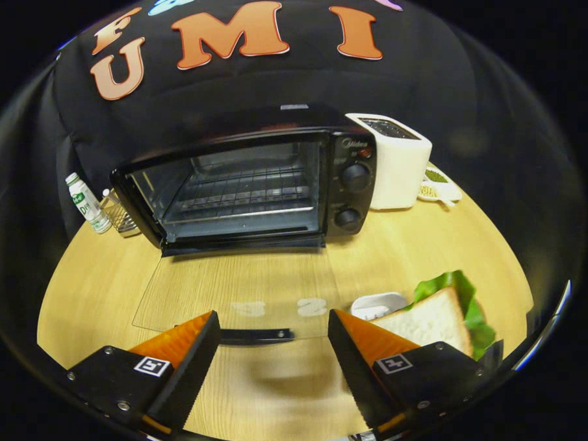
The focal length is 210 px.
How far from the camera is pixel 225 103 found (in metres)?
0.536

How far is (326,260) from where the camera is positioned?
0.309 m

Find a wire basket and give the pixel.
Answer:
[119, 215]

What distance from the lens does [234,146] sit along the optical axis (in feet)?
0.649

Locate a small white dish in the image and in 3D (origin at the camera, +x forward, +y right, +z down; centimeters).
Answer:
(438,184), at (42.4, 35.5, -10.2)

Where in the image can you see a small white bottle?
(84,202)

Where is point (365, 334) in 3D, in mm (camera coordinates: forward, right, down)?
(101, 43, 74)

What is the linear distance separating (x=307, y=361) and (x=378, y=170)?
336 mm

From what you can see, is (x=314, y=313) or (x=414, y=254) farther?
(x=414, y=254)

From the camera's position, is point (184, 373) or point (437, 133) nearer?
point (184, 373)

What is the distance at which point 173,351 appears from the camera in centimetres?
7.4

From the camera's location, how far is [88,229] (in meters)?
0.376

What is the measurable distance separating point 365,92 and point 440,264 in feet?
1.958

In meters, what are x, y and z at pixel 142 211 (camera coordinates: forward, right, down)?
(0.239, -0.206, -0.017)

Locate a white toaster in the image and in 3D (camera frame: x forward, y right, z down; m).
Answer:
[395,159], at (0.308, 0.167, -0.115)

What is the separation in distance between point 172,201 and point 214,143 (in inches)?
6.94

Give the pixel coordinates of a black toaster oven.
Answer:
(253, 181)

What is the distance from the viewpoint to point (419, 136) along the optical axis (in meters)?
0.309

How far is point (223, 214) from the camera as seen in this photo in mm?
317

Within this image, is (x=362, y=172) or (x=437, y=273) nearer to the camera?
(x=362, y=172)

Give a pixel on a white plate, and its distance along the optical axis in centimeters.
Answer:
(377, 304), 21.5 centimeters

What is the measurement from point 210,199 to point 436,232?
425mm

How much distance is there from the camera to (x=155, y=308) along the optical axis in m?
0.231
